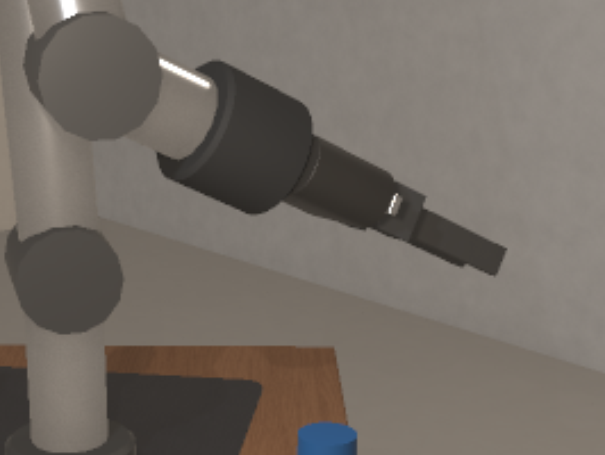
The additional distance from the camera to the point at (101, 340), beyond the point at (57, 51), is 143mm.
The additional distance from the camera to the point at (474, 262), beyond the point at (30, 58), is 158mm.
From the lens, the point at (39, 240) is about 767mm away.
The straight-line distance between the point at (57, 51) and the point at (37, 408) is 254mm.
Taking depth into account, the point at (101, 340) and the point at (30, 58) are 196mm apart.
